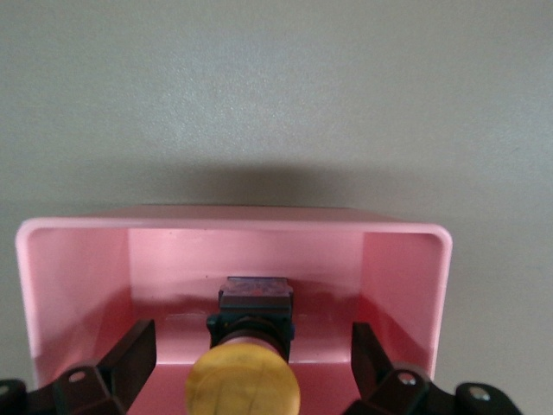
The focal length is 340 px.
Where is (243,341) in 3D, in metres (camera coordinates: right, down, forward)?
(-0.012, 0.045, 0.114)

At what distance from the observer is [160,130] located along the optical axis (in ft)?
0.55

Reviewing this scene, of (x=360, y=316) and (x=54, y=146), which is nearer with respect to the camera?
(x=54, y=146)

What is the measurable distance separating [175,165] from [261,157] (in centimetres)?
4.4

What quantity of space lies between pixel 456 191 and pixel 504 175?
0.094ft

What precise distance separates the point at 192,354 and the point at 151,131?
12.4 cm

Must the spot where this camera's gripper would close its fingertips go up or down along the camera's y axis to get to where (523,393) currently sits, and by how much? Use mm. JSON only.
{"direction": "down", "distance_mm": 57}

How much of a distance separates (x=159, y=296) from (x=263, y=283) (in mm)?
58

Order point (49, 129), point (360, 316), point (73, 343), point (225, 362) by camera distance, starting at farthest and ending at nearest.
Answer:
point (360, 316)
point (49, 129)
point (73, 343)
point (225, 362)

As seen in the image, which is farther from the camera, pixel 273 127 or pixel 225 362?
pixel 273 127

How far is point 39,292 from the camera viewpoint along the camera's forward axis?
0.11 metres

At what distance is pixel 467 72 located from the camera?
0.17 m

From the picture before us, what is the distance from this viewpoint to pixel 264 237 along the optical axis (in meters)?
0.18

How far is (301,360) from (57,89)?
19.3cm

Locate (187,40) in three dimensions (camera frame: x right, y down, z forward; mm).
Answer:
(-44, -82, 162)

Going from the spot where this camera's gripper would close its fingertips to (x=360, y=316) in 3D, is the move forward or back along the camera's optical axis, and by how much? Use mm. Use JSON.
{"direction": "forward", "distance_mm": 26}

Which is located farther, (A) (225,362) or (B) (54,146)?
(B) (54,146)

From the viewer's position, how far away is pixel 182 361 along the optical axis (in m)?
0.19

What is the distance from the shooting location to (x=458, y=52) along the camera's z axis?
0.17 metres

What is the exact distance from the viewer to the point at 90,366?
0.12 m

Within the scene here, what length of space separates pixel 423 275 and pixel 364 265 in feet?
0.18

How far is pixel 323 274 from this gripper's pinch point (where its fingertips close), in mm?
48

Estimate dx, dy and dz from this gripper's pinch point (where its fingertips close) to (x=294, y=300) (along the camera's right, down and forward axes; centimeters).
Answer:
(2.0, -0.8, 2.4)

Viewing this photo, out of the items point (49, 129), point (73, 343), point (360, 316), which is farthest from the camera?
point (360, 316)

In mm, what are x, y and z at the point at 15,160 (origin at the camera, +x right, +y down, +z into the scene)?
(-131, -24, 165)

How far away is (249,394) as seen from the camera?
10.5 cm

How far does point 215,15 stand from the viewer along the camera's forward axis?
0.16m
